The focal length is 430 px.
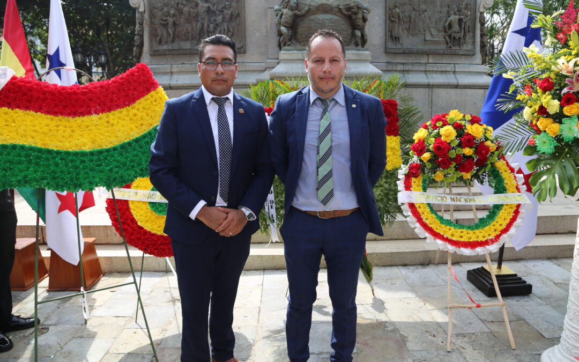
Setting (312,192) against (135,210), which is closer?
(312,192)

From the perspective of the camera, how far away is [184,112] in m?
2.51

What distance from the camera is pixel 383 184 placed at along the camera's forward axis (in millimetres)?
4129

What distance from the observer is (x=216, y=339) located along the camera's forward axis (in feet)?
9.61

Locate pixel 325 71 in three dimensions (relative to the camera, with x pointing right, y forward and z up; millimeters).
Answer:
(207, 2484, 635)

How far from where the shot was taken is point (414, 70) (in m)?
8.38

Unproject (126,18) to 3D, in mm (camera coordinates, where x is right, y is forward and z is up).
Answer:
(-8084, 21250, 8071)

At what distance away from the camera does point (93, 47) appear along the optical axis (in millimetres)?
22688

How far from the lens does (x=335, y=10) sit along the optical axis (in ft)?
24.3

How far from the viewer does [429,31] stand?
839 centimetres

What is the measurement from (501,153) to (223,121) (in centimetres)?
223

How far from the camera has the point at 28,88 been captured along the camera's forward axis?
112 inches

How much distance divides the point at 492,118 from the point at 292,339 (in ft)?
10.3

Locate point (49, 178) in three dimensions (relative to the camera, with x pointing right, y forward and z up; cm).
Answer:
(-159, 284, 2)

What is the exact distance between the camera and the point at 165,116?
8.21ft

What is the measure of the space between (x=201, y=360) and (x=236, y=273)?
1.91ft

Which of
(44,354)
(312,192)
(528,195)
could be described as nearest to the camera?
(312,192)

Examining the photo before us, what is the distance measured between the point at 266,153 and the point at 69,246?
110 inches

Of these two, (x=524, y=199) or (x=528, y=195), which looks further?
(x=528, y=195)

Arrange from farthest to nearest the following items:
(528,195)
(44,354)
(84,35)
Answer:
(84,35), (528,195), (44,354)

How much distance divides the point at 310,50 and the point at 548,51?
6.07 feet

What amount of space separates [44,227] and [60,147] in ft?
9.79

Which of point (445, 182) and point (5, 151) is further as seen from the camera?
point (445, 182)
